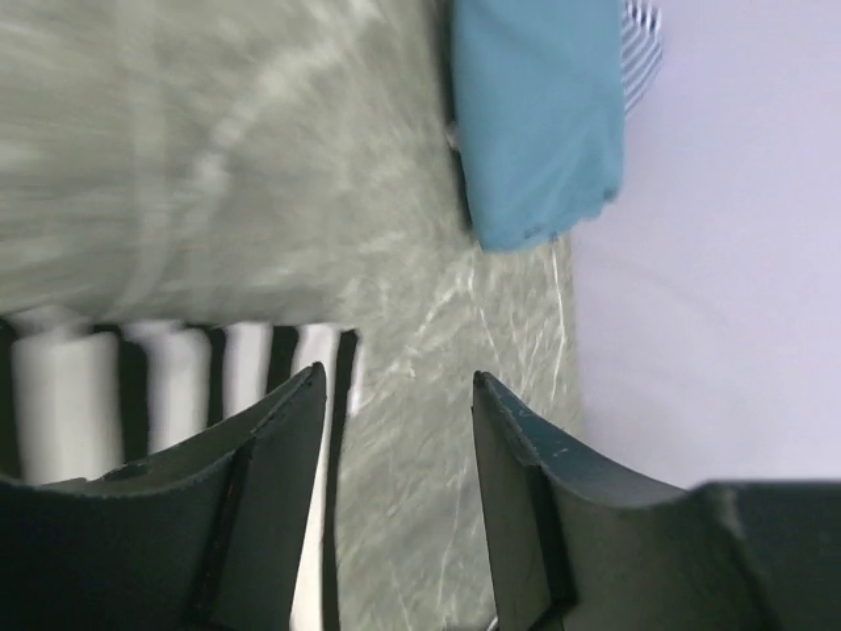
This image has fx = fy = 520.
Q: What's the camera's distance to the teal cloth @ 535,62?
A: About 32.8 cm.
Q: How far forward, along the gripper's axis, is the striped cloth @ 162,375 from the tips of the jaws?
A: About 2.4 cm.
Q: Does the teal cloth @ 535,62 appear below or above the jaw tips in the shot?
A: Above.
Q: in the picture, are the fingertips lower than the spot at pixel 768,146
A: Yes.
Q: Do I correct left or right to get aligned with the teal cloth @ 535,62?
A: Right.
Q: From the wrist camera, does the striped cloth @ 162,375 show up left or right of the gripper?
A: Left.
